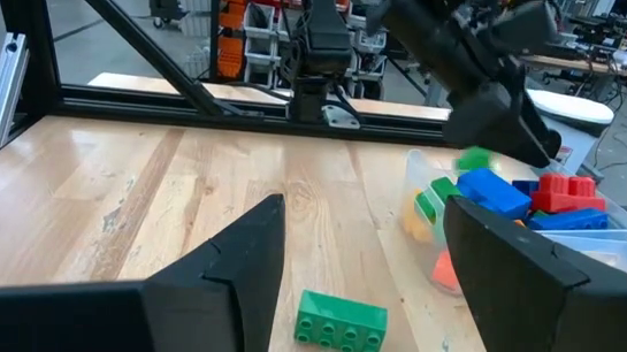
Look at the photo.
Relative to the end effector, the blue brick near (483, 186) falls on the right.
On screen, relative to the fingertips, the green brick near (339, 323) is lower.
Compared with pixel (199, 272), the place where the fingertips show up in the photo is higher.
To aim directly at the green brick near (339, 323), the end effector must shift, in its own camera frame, down.
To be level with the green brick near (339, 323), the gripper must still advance 10.5 cm.
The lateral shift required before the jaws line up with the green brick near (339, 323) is 0.7 cm left.
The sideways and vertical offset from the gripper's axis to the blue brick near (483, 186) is 12.4 cm right and 9.6 cm down.
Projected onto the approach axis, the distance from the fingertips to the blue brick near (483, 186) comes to 20.6 cm.
